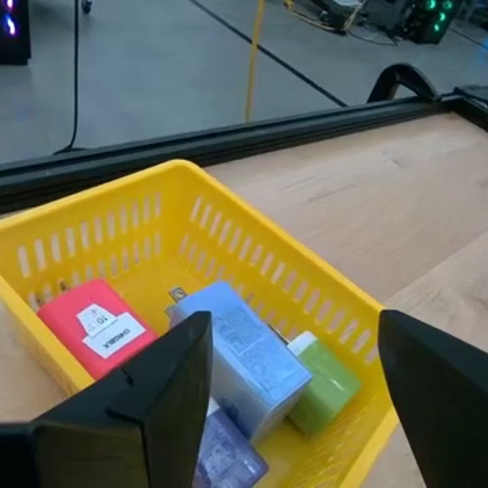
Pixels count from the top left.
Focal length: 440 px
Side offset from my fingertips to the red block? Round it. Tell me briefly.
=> 3 inches left, more or less.
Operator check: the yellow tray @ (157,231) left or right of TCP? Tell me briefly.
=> Left, judging by the image.
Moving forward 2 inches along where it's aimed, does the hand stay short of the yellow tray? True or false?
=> True
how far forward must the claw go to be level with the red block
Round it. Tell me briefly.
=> Roughly 2 inches ahead of the tips.
